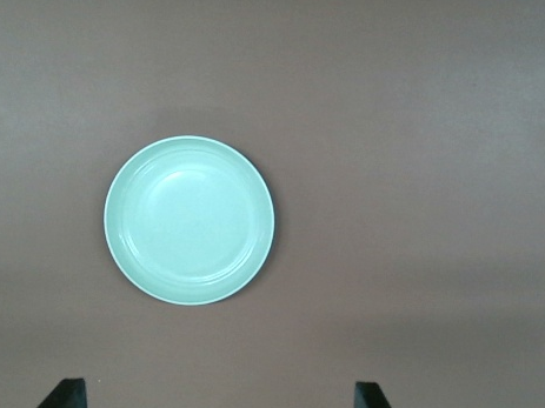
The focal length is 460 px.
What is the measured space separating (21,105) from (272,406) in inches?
18.98

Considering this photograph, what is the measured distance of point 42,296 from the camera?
55.3 centimetres

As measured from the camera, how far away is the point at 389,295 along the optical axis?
56.0cm

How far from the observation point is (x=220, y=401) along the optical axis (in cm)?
56.6

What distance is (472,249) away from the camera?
55.8cm

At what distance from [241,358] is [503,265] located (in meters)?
0.341

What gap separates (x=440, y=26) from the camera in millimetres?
540

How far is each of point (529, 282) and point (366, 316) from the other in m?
0.203

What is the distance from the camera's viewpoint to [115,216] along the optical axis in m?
0.530

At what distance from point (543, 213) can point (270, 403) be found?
1.342 ft

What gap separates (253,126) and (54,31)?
0.847 ft

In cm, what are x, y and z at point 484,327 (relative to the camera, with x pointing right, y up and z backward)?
(26.2, -15.4, -56.5)

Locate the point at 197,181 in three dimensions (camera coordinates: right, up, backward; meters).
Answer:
(-0.090, 0.026, -0.542)

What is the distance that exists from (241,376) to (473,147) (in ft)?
1.305

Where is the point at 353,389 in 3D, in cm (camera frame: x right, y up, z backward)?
(10.2, -23.5, -56.8)

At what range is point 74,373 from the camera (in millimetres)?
561

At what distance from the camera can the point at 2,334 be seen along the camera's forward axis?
55.6 cm

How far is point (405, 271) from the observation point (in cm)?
55.8
